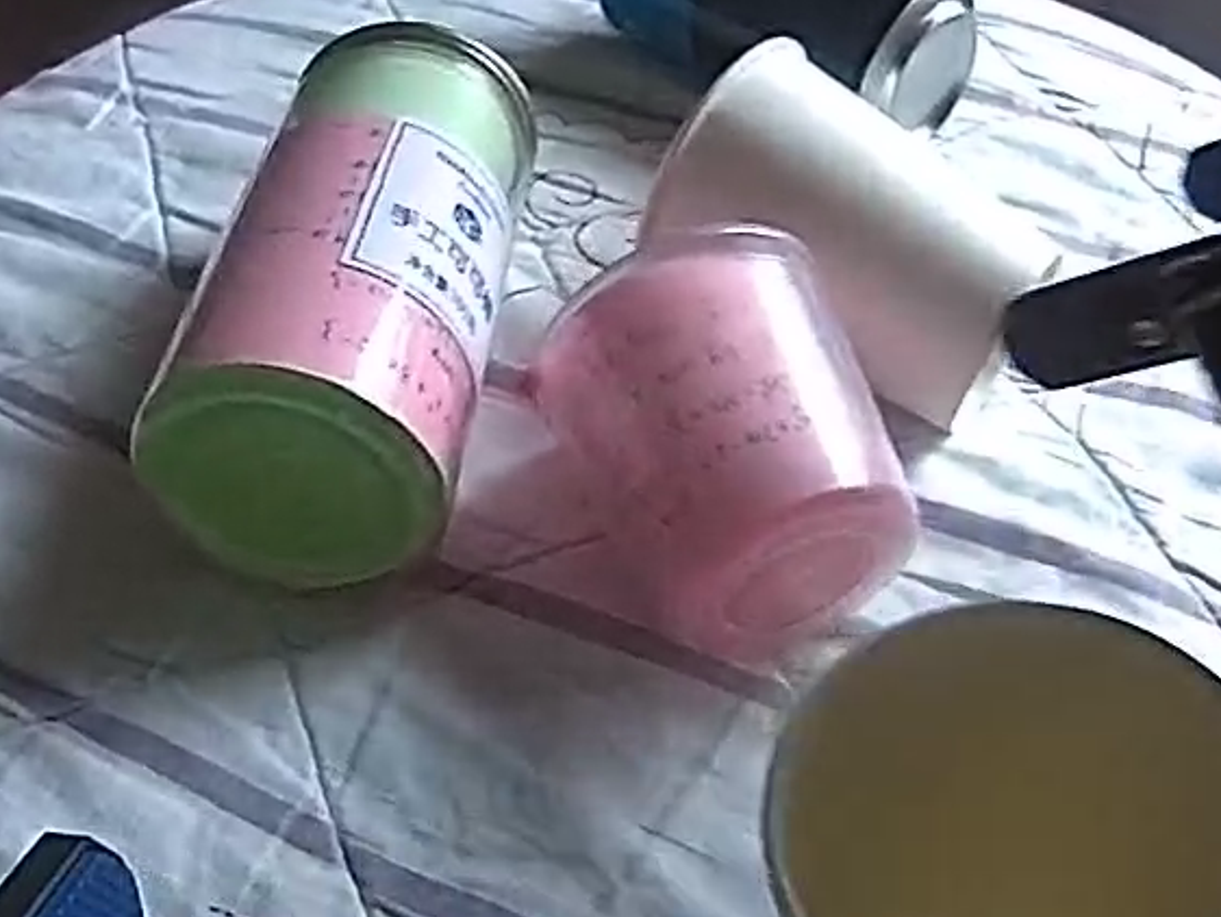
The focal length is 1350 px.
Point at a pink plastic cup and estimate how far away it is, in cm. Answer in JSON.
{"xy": [702, 379], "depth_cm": 26.1}
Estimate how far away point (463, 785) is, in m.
0.254
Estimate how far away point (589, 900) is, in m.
0.239
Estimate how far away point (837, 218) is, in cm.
30.2
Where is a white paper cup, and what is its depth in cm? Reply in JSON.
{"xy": [1015, 800], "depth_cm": 20.8}
